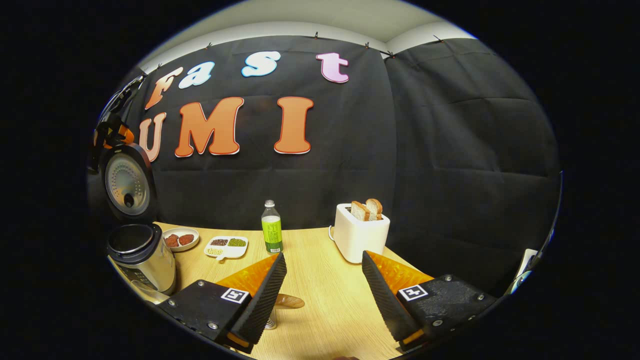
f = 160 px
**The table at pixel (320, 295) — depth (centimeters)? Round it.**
around 28cm

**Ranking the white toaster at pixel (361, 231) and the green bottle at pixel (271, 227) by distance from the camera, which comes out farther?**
the green bottle

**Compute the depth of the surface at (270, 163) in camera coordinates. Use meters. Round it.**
around 0.63m

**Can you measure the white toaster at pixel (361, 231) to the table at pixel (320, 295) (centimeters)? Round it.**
around 21cm

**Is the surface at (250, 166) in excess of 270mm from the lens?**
yes

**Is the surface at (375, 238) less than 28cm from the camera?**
no

